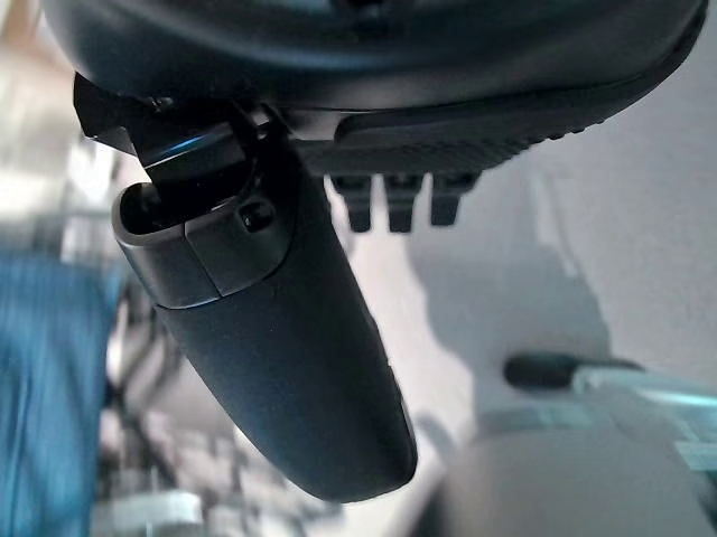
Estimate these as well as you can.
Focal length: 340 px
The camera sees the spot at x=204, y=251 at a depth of 7 cm.
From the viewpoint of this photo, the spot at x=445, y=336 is 61 cm away.
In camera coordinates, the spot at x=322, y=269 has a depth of 8 cm.
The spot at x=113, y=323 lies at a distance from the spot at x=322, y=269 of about 53 cm.
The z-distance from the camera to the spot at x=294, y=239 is 7 cm.
